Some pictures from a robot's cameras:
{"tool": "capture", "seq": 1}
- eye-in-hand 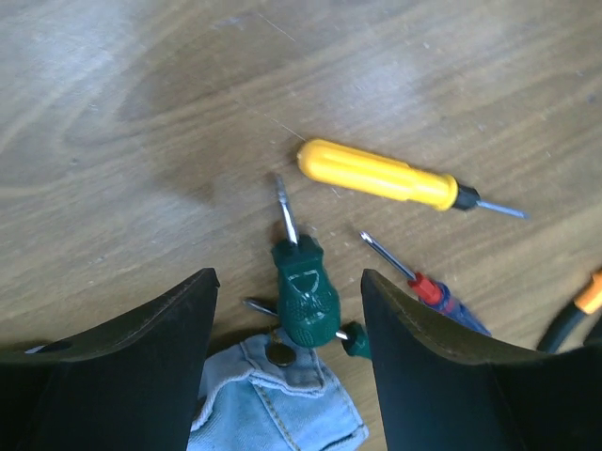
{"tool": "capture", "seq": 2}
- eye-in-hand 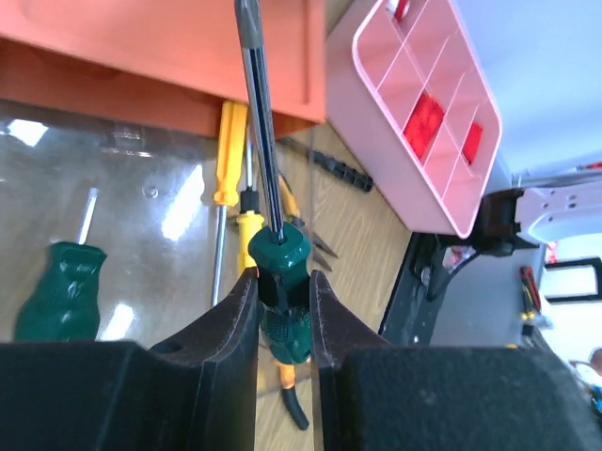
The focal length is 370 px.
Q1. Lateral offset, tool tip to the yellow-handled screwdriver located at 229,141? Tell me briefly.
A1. I'd say 42 mm left.

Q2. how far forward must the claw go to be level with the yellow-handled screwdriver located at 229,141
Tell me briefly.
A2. 116 mm more.

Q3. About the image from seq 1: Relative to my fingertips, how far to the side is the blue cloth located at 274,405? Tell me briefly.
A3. Just about 9 mm left.

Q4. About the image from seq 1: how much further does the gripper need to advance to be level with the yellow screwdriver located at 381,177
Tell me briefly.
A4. 45 mm or so.

